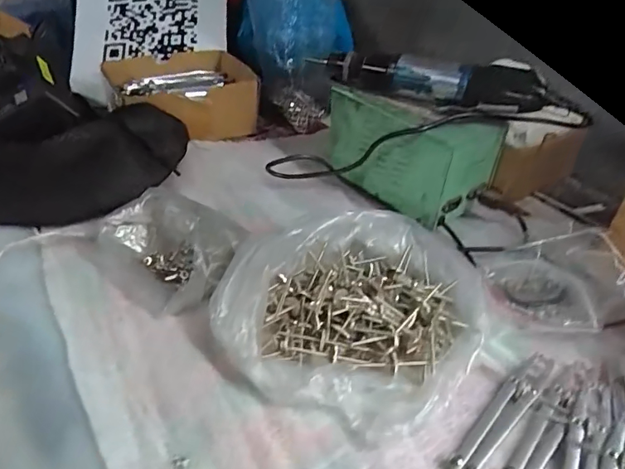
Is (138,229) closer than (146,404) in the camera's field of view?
No

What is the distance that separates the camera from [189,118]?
1.904 feet

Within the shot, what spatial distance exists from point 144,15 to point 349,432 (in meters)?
0.625

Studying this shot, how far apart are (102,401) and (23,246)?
6.25 inches

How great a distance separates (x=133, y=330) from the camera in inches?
14.48

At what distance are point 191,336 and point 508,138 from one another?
35.9cm

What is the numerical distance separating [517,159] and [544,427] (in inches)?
11.10

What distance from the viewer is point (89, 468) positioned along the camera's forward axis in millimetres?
288

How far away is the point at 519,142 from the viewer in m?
0.527

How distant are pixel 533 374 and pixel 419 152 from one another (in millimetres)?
217

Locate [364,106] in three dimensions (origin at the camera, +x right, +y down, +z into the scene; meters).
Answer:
(0.052, -0.129, 0.513)

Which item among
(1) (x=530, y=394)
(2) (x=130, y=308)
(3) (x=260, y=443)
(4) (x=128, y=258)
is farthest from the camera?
(4) (x=128, y=258)

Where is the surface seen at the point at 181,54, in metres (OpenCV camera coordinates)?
(-0.178, -0.244, 0.688)

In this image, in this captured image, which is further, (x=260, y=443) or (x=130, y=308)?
(x=130, y=308)

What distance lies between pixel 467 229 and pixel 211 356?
292 mm

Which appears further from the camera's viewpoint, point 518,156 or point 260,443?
point 518,156

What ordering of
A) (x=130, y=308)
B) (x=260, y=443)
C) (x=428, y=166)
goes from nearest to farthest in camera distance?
(x=260, y=443) < (x=130, y=308) < (x=428, y=166)

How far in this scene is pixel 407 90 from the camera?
19.65 inches

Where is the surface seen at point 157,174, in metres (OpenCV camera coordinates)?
(-0.146, -0.057, 0.479)

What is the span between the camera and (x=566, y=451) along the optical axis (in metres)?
0.306

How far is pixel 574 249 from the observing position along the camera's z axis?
0.417 metres

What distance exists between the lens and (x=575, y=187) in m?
0.621

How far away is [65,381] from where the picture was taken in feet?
1.068
